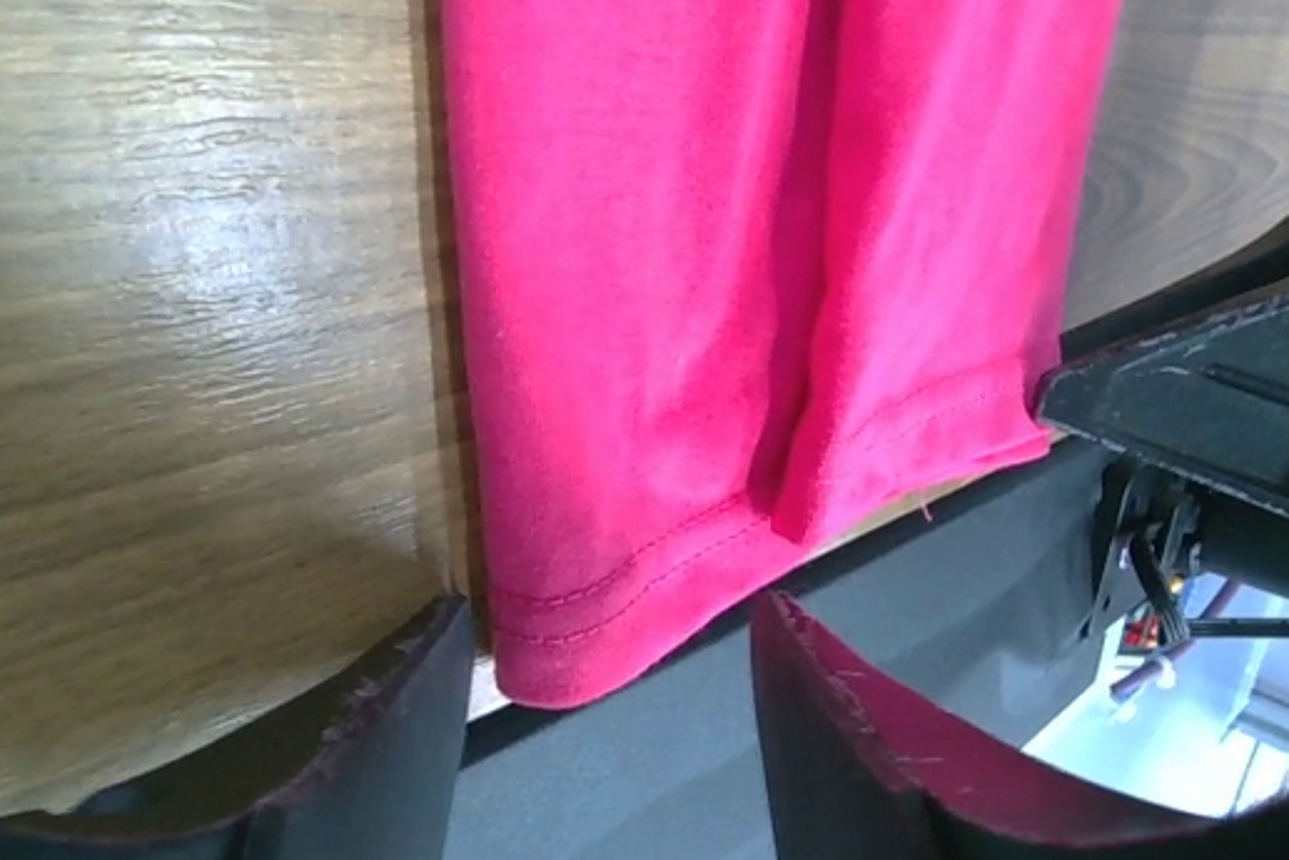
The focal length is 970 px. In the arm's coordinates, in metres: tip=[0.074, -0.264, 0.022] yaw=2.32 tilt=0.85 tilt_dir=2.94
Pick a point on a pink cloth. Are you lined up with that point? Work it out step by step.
Pink cloth: pixel (769, 133)
Where the gripper would land if lowered straight down: (573, 584)
Offset right in the image ≈ 0.049 m
Offset up in the image ≈ 0.064 m
Image right, in the arm's axes = (cos(yaw), sin(yaw)) = (cos(2.32), sin(2.32)) = (-0.681, 0.732)
Image up, in the arm's axes = (-sin(yaw), cos(yaw)) = (-0.732, -0.681)
Move = offset right × image right + offset up × image up = 0.049 × (-0.681, 0.732) + 0.064 × (-0.732, -0.681) = (-0.080, -0.008) m
Goal = tip + move = (0.074, -0.264) + (-0.080, -0.008) = (-0.006, -0.272) m
Distance to move = √((-0.080)² + (-0.008)²) = 0.080 m
Lined up (within 0.02 m)? 0.080 ≥ 0.02, so no
